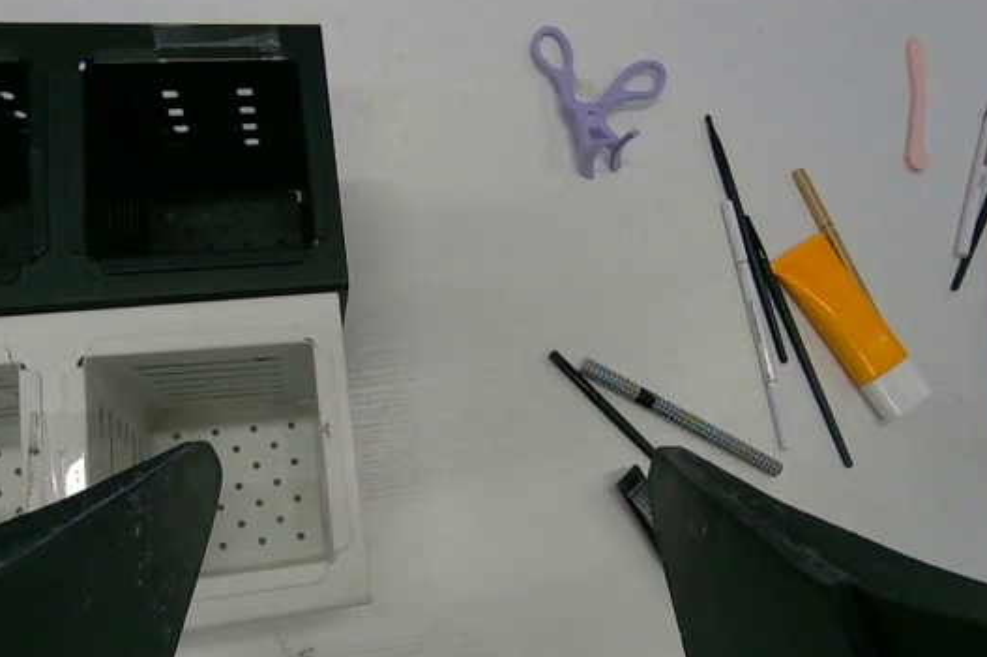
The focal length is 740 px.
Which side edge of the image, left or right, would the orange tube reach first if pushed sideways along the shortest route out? Right
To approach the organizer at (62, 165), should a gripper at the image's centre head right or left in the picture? Left
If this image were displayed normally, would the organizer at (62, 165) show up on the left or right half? Left
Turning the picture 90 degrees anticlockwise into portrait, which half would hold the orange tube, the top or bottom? Top
